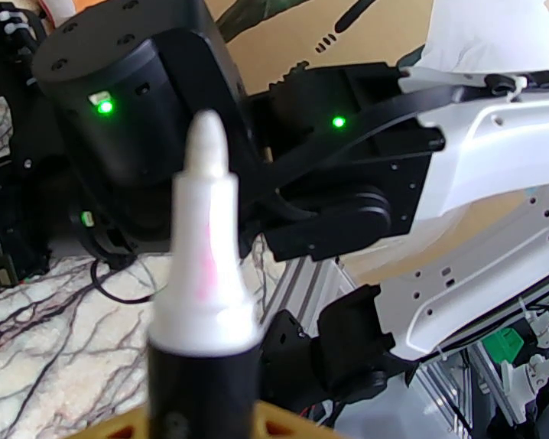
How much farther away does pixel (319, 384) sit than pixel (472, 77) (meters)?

0.208

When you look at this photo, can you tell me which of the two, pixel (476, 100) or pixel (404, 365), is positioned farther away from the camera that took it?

pixel (404, 365)

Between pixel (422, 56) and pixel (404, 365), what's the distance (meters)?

0.413

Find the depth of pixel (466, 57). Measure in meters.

0.620

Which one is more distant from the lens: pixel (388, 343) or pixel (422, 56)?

pixel (422, 56)

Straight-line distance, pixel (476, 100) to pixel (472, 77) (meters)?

0.016

